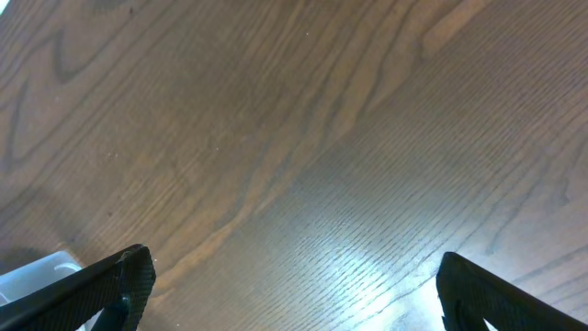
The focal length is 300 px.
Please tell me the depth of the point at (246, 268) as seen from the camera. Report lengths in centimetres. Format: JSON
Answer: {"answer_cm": 32.7}
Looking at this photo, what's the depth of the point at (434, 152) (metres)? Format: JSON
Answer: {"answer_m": 0.272}
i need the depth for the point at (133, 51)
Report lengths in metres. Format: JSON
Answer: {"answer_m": 0.307}
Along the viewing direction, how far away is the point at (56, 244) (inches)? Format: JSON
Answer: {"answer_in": 14.5}
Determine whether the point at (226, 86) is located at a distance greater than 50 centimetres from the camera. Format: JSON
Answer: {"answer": false}
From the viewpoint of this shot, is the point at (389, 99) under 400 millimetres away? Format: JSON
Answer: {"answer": true}
